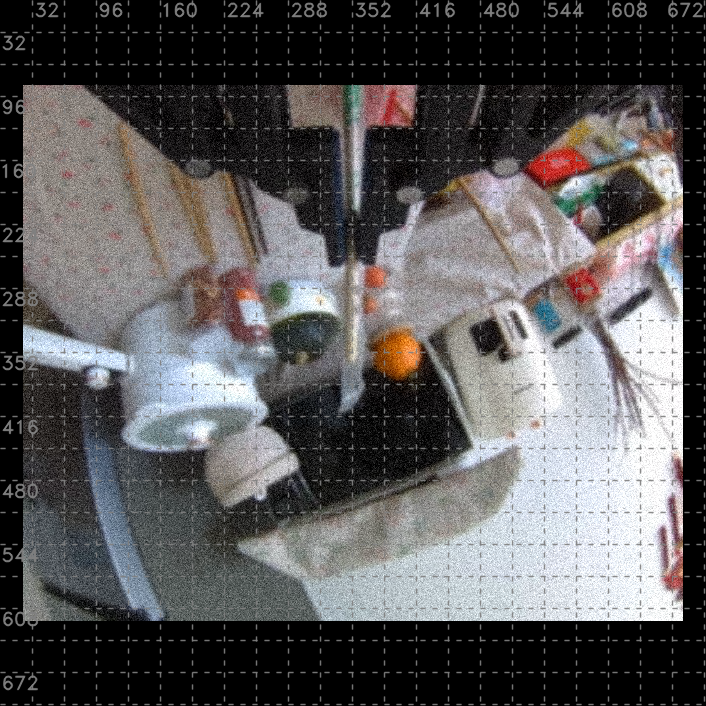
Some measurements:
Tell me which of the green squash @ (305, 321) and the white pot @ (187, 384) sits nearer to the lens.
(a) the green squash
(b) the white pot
(b) the white pot
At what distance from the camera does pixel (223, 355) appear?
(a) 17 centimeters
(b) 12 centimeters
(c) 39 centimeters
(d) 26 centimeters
(c) 39 centimeters
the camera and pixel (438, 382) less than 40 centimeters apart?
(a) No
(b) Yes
(a) No
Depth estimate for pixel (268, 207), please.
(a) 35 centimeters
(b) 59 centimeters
(a) 35 centimeters
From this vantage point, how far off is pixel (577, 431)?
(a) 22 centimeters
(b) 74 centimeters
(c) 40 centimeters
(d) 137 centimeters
(b) 74 centimeters
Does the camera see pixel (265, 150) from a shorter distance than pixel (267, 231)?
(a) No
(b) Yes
(b) Yes
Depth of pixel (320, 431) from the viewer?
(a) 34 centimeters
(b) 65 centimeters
(b) 65 centimeters
